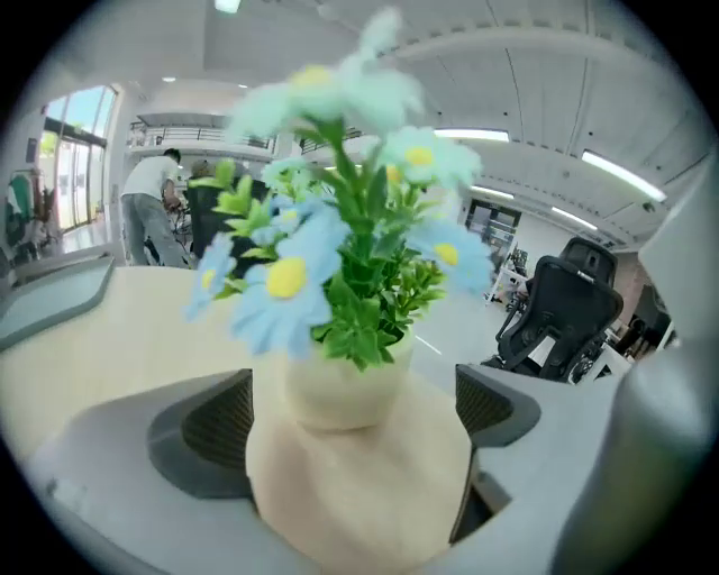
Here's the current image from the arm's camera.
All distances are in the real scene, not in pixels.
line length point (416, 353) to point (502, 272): 249cm.
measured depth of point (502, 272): 243cm.
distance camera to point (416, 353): 124cm.
